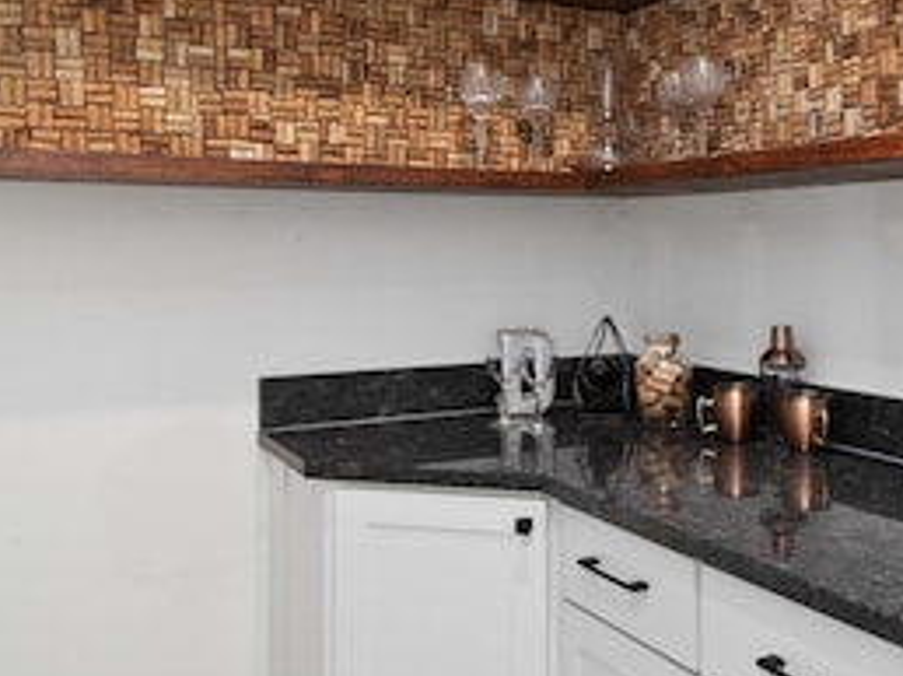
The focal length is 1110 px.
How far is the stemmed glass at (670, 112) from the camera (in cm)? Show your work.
Opposite edges: (666, 69), (677, 158)
Real span ≈ 18.2 cm
Span in the image = √((677 − 666)² + (158 − 69)²) = 90 px
Distance from the camera = focal length × real span / span in the image = 1110 × 18.2 / 90 = 224.5 cm
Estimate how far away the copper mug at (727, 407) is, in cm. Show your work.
Opposite edges: (693, 408), (760, 408)
Real span ≈ 13.3 cm
Span in the image = 760 − 693 = 67 px
Distance from the camera = focal length × real span / span in the image = 1110 × 13.3 / 67 = 220.3 cm
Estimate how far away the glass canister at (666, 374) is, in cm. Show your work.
Opposite edges: (666, 332), (666, 426)
Real span ≈ 20.0 cm
Span in the image = 426 − 332 = 94 px
Distance from the camera = focal length × real span / span in the image = 1110 × 20.0 / 94 = 236.2 cm
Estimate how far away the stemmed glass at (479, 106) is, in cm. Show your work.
Opposite edges: (482, 58), (482, 168)
Real span ≈ 22.7 cm
Span in the image = 168 − 58 = 110 px
Distance from the camera = focal length × real span / span in the image = 1110 × 22.7 / 110 = 229.1 cm
